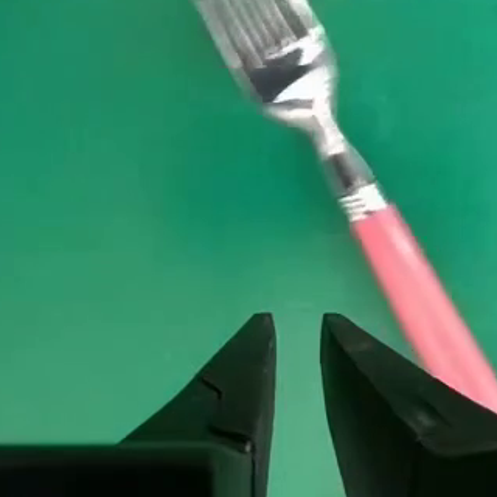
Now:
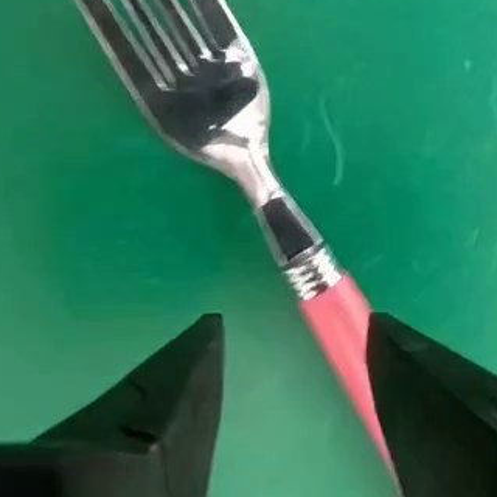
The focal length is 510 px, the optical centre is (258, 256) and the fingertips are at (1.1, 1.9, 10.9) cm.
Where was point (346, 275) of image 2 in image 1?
[391, 205]
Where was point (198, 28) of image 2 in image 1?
[286, 19]
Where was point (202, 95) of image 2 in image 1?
[285, 69]
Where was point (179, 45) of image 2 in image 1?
[273, 30]
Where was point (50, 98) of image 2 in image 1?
[175, 81]
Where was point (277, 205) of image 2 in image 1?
[338, 151]
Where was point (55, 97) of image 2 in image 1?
[178, 80]
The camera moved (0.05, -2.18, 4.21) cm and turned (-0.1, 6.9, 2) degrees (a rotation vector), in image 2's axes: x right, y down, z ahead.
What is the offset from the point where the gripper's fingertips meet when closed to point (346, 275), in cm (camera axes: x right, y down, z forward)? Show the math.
Same point in image 1: (391, 205)
Lens distortion: small
Corrected for the turn = (391, 205) rotated by (0.1, -6.9, -2) degrees = (325, 202)
Shift in y = 202 - 275 = -73 px
Pixels from centre = 202 - 256 = -54 px
Depth = (focal length * move down - pixels from centre * move ahead) / shift = (510 * (-2.18) - (-54) * 4.21) / (-73) = (-1111.8 - (-227.34)) / (-73) = -884.46 / (-73) = 12.1 cm
Right of the camera = (x - centre x) * depth / focal length = (346 - 258) * 12.1 / 510 = 2.1 cm
Down from the camera = (y - centre y) * depth / focal length = (275 - 256) * 12.1 / 510 = 0.5 cm
Offset = (right, down, depth) - fingertips = (2.1, 0.5, 12.1) - (1.1, 1.9, 10.9) = (1.0, -1.4, 1.2) cm
Would closing now pinch that exact spot? no
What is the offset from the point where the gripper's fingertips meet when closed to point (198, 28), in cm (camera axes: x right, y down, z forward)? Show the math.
Same point in image 1: (286, 19)
Lens distortion: small, but the shift is too small to rely on once the turn is undone
Depth by eye ~ 10.3 cm
Right of the camera = (x - centre x) * depth / focal length = (198 - 258) * 10.3 / 510 = -1.2 cm
Down from the camera = (y - centre y) * depth / focal length = (28 - 256) * 10.3 / 510 = -4.6 cm
Offset = (right, down, depth) - fingertips = (-1.2, -4.6, 10.3) - (1.1, 1.9, 10.9) = (-2.3, -6.5, -0.6) cm
Would closing now pinch that exact spot? no
